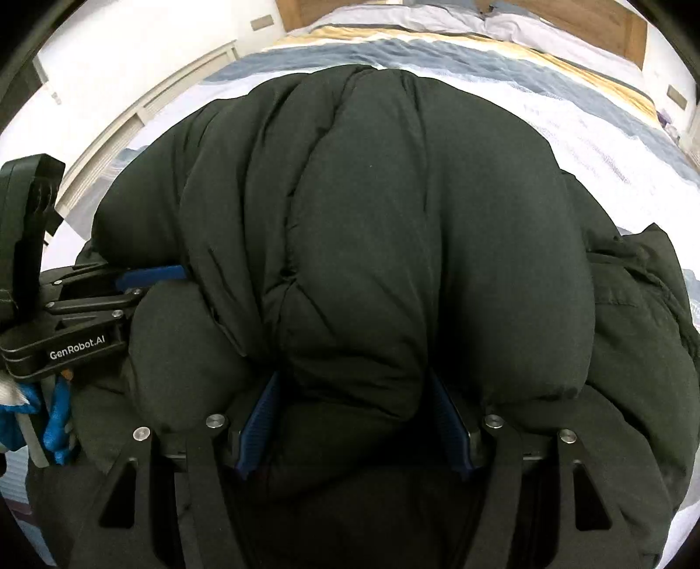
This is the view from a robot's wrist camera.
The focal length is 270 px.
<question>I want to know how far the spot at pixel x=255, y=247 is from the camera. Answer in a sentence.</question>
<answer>The spot at pixel x=255, y=247 lies at roughly 10.6 centimetres from the camera.</answer>
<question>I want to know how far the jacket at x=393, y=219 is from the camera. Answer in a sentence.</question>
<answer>The jacket at x=393, y=219 lies at roughly 9.3 centimetres from the camera.</answer>
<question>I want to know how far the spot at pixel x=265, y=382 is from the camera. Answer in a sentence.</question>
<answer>The spot at pixel x=265, y=382 lies at roughly 9.8 centimetres from the camera.</answer>
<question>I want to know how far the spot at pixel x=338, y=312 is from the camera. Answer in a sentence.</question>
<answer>The spot at pixel x=338, y=312 lies at roughly 9.2 centimetres from the camera.</answer>
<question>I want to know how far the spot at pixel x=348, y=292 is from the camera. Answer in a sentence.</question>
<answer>The spot at pixel x=348, y=292 lies at roughly 9.2 centimetres from the camera.</answer>
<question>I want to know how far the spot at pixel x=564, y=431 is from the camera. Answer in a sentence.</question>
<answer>The spot at pixel x=564, y=431 lies at roughly 6.0 centimetres from the camera.</answer>
